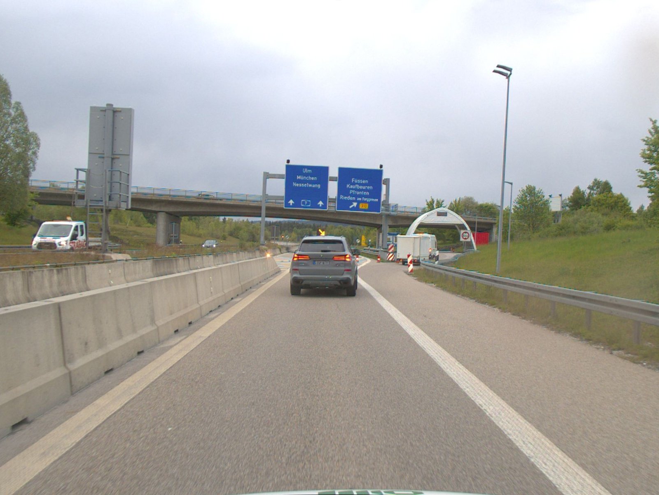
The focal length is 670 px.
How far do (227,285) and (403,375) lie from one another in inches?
409

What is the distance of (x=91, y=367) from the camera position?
708cm

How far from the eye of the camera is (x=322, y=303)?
1753 cm

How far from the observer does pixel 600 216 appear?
79.0 meters

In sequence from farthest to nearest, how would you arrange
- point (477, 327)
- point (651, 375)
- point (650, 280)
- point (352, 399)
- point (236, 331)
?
point (650, 280) → point (477, 327) → point (236, 331) → point (651, 375) → point (352, 399)

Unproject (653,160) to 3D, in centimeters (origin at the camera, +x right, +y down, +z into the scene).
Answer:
(1387, -354, 2832)

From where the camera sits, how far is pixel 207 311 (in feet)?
46.3

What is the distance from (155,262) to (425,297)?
10886 mm

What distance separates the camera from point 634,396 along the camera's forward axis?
696cm

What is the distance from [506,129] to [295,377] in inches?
1162

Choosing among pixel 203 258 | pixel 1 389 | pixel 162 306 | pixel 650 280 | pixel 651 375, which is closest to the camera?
pixel 1 389

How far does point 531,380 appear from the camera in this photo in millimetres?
7723

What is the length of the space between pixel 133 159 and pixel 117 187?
3.69ft

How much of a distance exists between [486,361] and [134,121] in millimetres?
17248

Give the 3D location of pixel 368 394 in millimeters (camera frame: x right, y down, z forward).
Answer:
(406, 1452, 6920)

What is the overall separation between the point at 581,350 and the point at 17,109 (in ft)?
231

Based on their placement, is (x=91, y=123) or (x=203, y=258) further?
(x=203, y=258)

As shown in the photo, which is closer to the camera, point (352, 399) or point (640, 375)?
point (352, 399)

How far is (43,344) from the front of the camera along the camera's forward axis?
19.9ft

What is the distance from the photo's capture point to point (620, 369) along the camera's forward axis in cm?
854

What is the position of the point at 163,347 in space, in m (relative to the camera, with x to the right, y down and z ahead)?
(-2.45, 1.40, 9.85)

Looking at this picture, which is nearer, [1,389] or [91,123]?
[1,389]

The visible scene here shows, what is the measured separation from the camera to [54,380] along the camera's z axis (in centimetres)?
613
